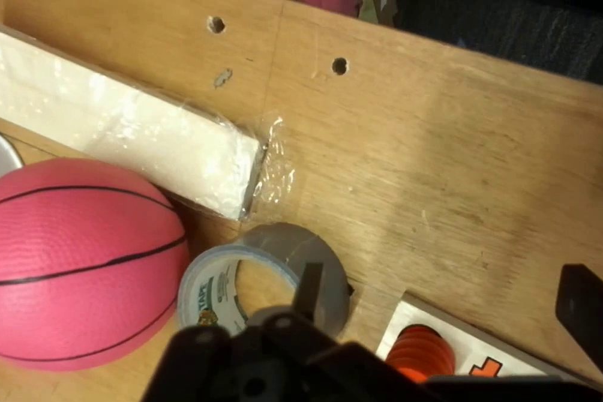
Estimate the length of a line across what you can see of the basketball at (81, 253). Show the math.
Physical span ~ 10.9 cm
Edge pixels: (81, 159), (81, 368)
Apparent span = 368 - 159 = 209 px
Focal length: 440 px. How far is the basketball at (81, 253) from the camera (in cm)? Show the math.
Depth = focal length * physical span / apparent span = 440 * 10.9 / 209 = 22.9 cm
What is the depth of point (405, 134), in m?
0.239
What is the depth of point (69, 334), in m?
0.213
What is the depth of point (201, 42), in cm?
26.3
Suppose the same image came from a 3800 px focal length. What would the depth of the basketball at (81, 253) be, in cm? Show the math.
Depth = focal length * physical span / apparent span = 3800 * 10.9 / 209 = 198.2 cm
